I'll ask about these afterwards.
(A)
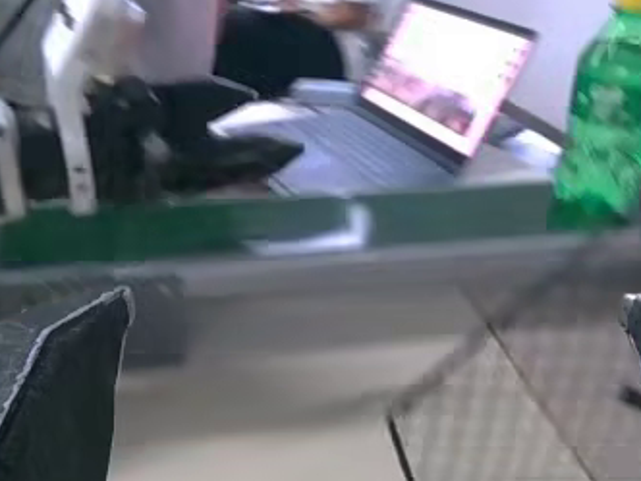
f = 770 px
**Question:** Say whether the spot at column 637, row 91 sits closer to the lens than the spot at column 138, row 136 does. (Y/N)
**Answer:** N

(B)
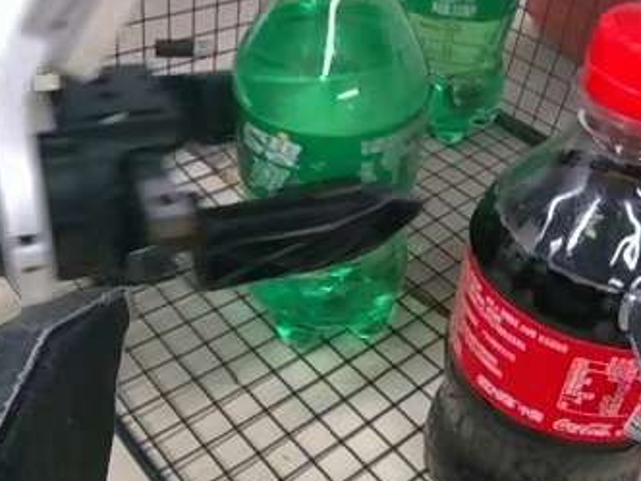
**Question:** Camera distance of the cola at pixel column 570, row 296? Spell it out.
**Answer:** one hundred seventy-two millimetres

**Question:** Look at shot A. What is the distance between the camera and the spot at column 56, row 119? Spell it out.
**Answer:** three hundred eighty millimetres

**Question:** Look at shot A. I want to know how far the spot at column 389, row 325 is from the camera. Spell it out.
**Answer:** four hundred sixty-nine millimetres

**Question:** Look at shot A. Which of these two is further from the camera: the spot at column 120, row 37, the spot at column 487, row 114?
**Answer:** the spot at column 487, row 114

